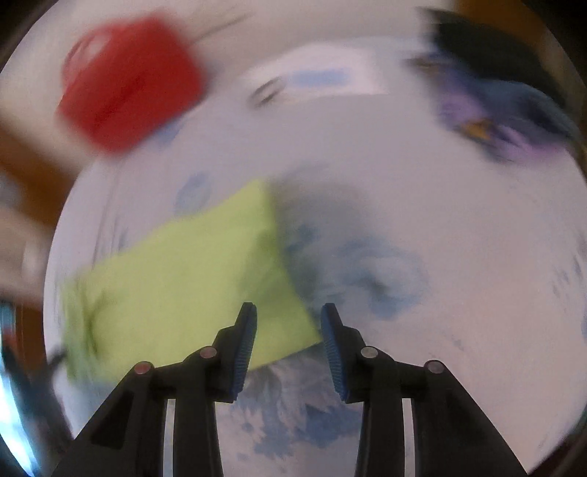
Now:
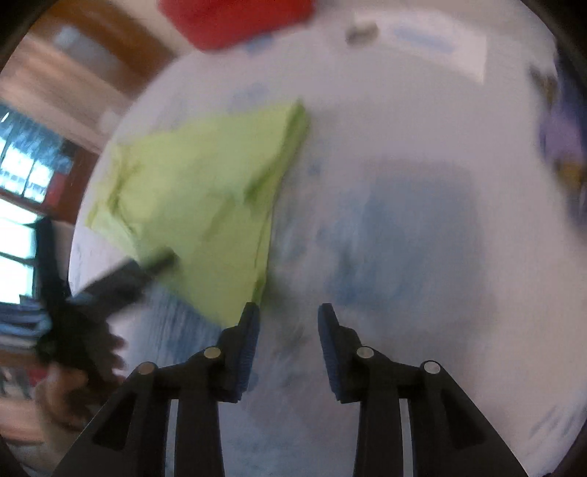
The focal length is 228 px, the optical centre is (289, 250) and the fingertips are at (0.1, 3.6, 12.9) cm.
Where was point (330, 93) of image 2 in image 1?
[275, 157]
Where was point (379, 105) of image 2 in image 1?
[323, 151]
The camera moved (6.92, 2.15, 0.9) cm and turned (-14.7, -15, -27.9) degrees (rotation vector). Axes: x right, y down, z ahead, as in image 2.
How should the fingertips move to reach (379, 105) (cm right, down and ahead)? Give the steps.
Match in image 1: (323, 151)
Lens distortion: too large to triangulate
Depth by eye ≈ 17.8 cm
Right of the camera ≈ 8.9 cm
Down from the camera ≈ -14.4 cm
From the fingertips = (right, down, depth) - fingertips = (8.9, -14.4, 17.8) - (0.1, 3.6, 12.9) = (8.8, -18.0, 4.9) cm
If I closed now, would that point be between the fingertips? no
